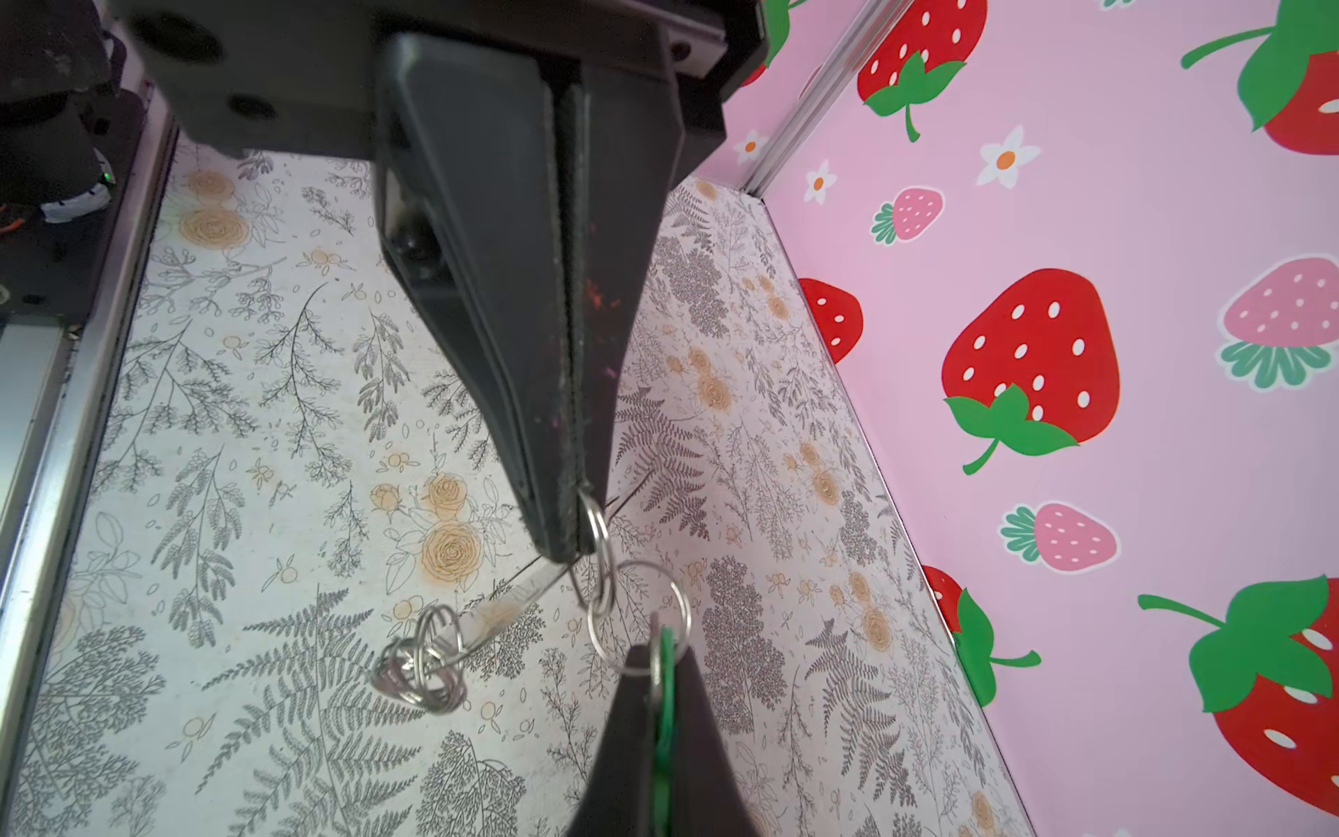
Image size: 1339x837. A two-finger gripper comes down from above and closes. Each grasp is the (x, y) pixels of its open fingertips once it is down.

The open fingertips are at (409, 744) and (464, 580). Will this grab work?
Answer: Yes

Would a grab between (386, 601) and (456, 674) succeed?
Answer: No

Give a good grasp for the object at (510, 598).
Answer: [[411, 602], [483, 670]]

